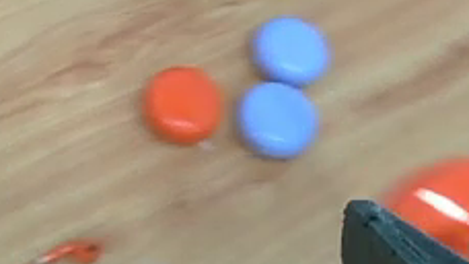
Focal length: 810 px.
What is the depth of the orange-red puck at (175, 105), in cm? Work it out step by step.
Real span ≈ 4.8 cm
Edge pixels: (145, 105), (223, 105)
Apparent span = 223 - 145 = 78 px
Depth = focal length * real span / apparent span = 810 * 4.8 / 78 = 49.8 cm
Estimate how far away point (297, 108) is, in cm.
49.6
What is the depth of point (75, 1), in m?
0.516
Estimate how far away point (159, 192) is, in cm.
46.6
